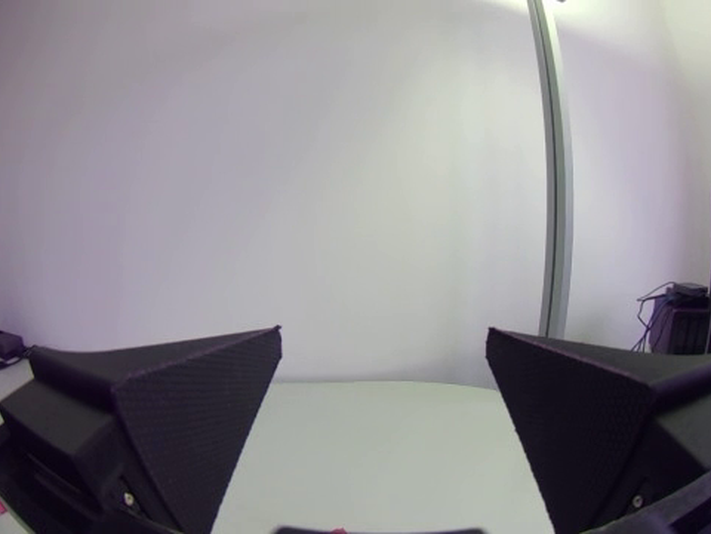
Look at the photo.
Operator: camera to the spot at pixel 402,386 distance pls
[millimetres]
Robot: It's roughly 846 millimetres from the lens.
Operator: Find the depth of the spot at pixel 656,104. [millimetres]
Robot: Maybe 924 millimetres.
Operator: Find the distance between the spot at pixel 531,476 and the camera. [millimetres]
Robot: Somewhere near 434 millimetres.
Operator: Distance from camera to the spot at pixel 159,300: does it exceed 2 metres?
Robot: no
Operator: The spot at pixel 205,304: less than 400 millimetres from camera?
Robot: no
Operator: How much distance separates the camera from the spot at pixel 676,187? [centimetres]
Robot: The depth is 98.3 centimetres.
